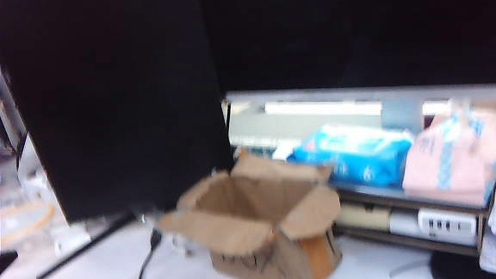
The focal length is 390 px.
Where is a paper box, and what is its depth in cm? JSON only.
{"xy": [245, 227], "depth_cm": 54.1}
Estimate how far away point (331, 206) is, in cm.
53.6
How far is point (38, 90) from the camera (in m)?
0.71
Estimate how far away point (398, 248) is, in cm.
66.3
